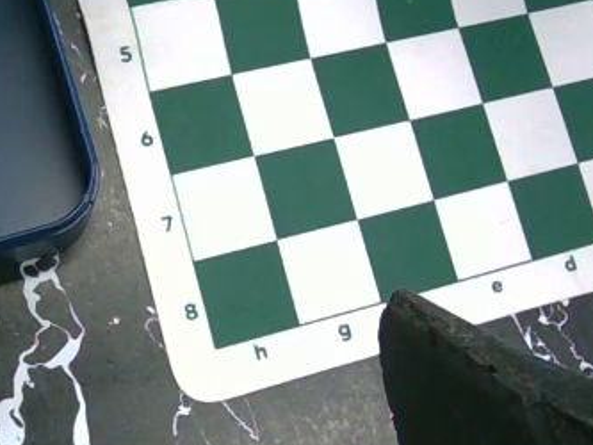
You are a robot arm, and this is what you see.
Of the two, the spot at [48, 317] and the spot at [392, 317], which is closest to the camera?
Going with the spot at [392, 317].
Of the two, the spot at [376, 212] and the spot at [105, 420], which is closest to the camera?
Going with the spot at [105, 420].
Can you tell how far the spot at [13, 116] is from the camera, in millimeters?
Around 302 millimetres.
Please tell me the depth of the spot at [157, 269] as seen from the camera. In millimeters, please.
Looks like 311 millimetres.
depth from camera for the spot at [81, 13]
In millimeters, please.
It's roughly 317 millimetres from the lens.
The spot at [392, 317] and the spot at [157, 269]: distance, in millimeters?
Straight line: 180 millimetres.
Tell me how far it is between the spot at [81, 13] and the spot at [48, 317]. In millimeters, please.
It's about 129 millimetres.
